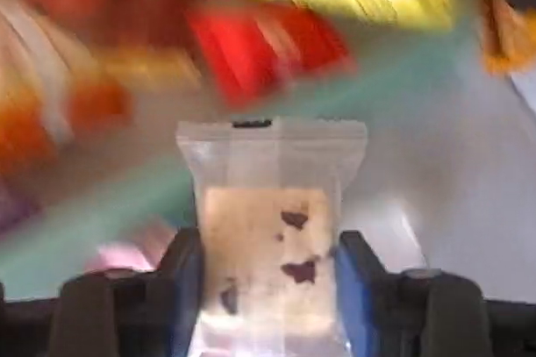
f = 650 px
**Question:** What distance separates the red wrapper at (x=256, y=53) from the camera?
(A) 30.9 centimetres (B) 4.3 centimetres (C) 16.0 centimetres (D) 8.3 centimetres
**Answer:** A

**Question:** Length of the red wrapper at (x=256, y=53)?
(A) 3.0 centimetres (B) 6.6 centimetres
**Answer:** B

